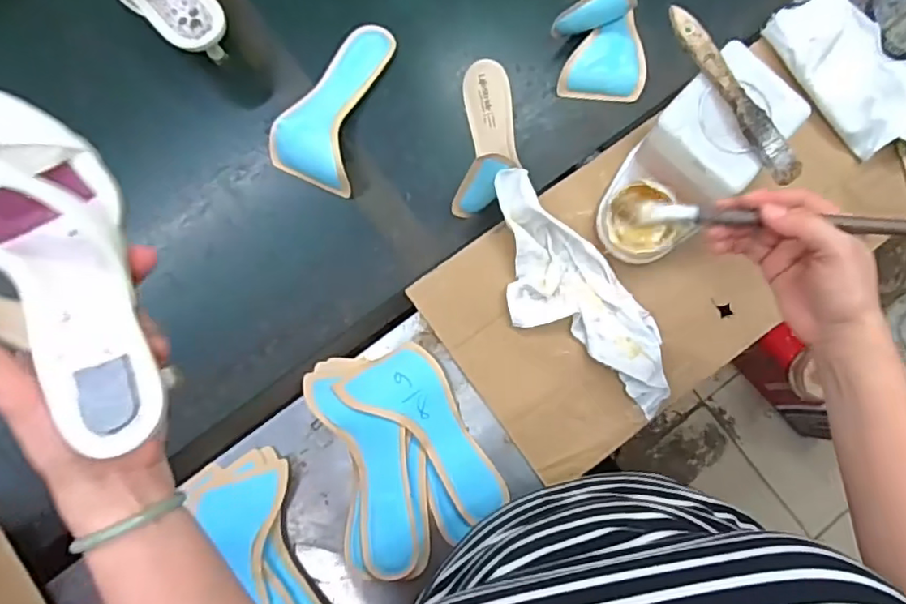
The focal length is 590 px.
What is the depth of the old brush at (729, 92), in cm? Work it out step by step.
Edges: (672, 5), (793, 180)
Real span parallel to the image plane ≈ 18.1 cm
Apparent span = √((793 − 672)² + (180 − 5)²) = 213 px
Distance from the camera = focal length × real span ÷ apparent span = 590 × 18.1 ÷ 213 = 50.1 cm
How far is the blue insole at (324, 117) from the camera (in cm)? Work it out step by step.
Edges: (372, 24), (322, 189)
Real span parallel to the image plane ≈ 18.1 cm
Apparent span = √((372 − 322)² + (189 − 24)²) = 172 px
Distance from the camera = focal length × real span ÷ apparent span = 590 × 18.1 ÷ 172 = 62.1 cm
